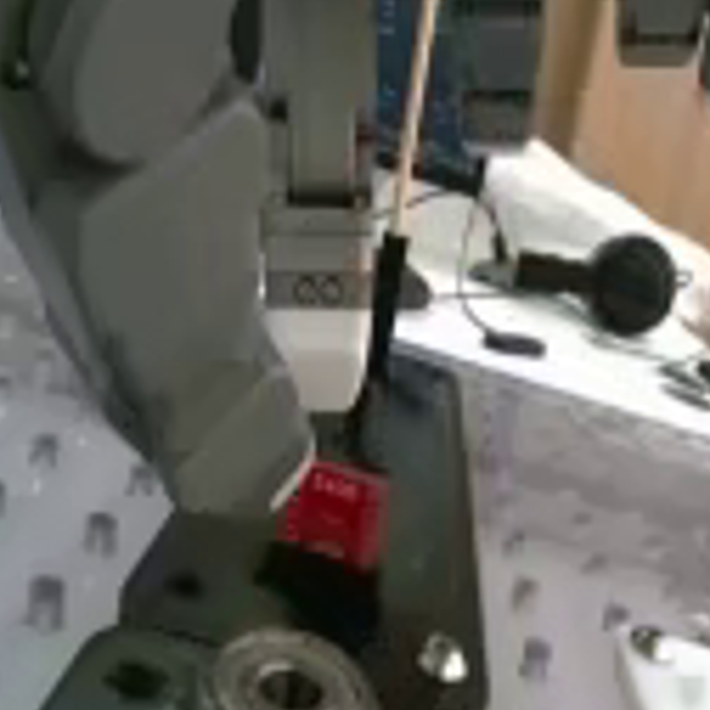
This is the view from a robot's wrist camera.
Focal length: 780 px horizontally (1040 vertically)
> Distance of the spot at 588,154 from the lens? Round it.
241 centimetres.
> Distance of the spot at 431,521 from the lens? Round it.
20 centimetres.
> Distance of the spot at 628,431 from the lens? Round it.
35 centimetres.
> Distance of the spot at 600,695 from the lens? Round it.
16 centimetres.
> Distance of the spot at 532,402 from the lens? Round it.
35 centimetres.
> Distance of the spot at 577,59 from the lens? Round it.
256 centimetres.
